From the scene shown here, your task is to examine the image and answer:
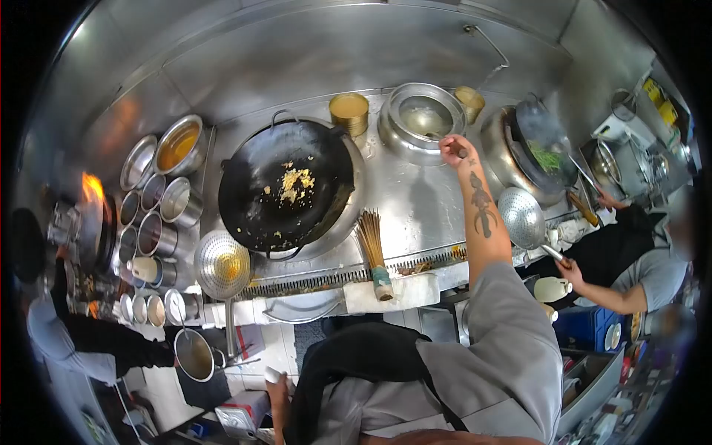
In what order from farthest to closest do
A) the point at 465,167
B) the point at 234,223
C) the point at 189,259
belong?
the point at 189,259
the point at 234,223
the point at 465,167

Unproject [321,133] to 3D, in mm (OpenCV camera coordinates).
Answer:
(-124, -312, 709)

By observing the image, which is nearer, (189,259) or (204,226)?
(189,259)

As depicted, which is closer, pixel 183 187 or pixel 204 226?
pixel 183 187

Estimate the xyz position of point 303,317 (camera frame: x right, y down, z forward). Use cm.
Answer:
(-16.7, 27.5, 64.1)

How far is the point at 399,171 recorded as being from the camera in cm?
86.3

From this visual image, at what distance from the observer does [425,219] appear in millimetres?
817

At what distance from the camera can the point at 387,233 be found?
80.4cm

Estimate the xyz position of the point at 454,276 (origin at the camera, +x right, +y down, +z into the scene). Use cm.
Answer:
(31.2, 16.3, 68.4)

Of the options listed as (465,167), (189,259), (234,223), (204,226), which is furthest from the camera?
(204,226)

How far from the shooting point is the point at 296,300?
659mm

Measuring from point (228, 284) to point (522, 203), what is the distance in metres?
1.186

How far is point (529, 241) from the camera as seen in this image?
0.724m

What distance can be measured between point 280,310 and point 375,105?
921mm

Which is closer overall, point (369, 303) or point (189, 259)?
point (369, 303)

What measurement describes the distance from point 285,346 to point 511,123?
179.5 centimetres

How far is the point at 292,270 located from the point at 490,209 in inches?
25.05

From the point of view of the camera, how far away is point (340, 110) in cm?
78.1

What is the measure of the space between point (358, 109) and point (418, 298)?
28.04 inches

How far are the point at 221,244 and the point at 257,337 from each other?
0.876 metres

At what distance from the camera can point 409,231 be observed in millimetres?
802

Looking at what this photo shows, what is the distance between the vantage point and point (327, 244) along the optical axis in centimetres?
76.4

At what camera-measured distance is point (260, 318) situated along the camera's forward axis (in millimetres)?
642
